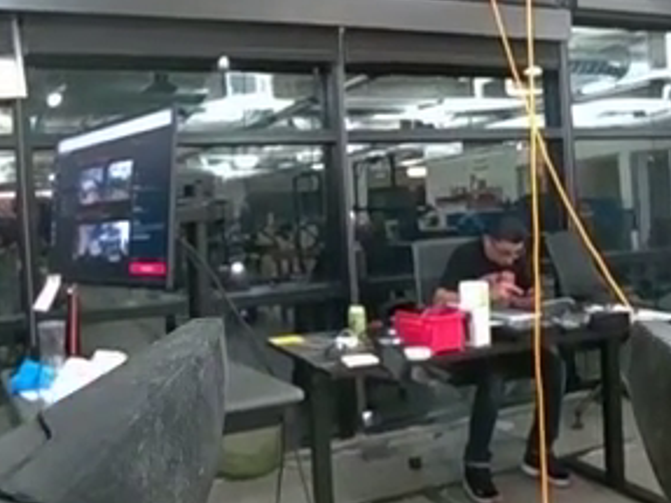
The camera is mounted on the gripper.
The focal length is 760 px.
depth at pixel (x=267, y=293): 4.20 m
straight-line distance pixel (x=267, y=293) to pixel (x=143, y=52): 1.42 m
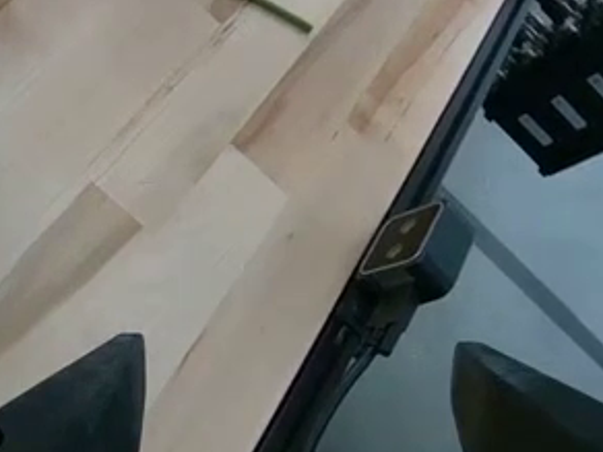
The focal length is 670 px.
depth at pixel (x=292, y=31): 0.40 m
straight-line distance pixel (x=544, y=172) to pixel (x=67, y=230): 0.63 m
